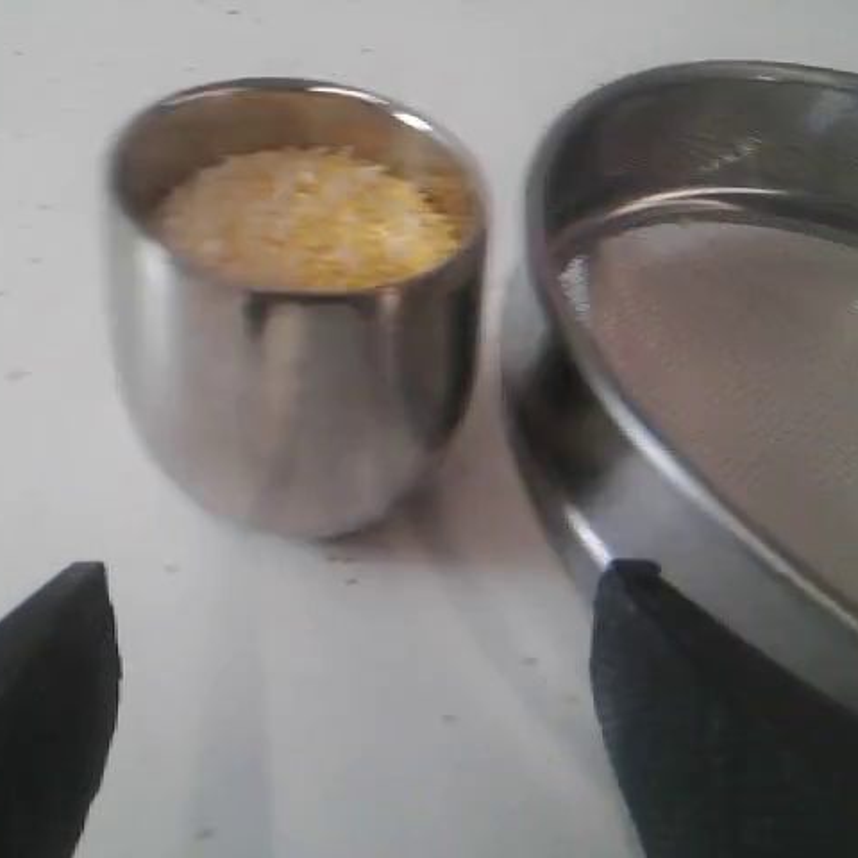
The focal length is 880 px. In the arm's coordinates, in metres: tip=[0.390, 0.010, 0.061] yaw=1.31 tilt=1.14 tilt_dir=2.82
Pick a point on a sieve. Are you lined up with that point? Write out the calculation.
Sieve: pixel (710, 338)
Going straight down, the gripper lands at: (314, 787)
Error right in the picture ≈ 0.102 m
Error up in the picture ≈ 0.116 m
Picture right, in the arm's axes = (cos(yaw), sin(yaw)) = (cos(1.31), sin(1.31)) = (0.258, 0.966)
Picture up, in the arm's axes = (-sin(yaw), cos(yaw)) = (-0.966, 0.258)
Move = error right × picture right + error up × picture up = 0.102 × (0.258, 0.966) + 0.116 × (-0.966, 0.258) = (-0.086, 0.128) m
Target = tip + move = (0.390, 0.010) + (-0.086, 0.128) = (0.304, 0.138) m
Distance to move = √((-0.086)² + 0.128²) = 0.154 m
Lined up (within 0.02 m)? 0.154 ≥ 0.02, so no
